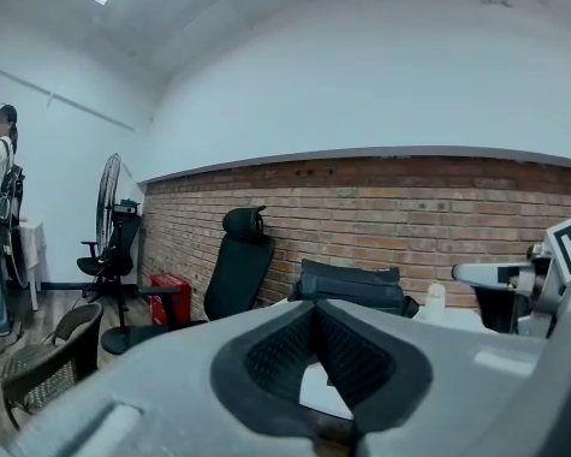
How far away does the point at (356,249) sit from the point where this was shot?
~31.4 inches
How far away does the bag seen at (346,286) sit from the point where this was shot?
~19.0 inches
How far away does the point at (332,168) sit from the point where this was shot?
~34.8 inches
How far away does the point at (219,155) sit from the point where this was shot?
~45.1 inches
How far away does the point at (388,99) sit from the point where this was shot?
~24.1 inches
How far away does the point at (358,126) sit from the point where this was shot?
~27.0 inches
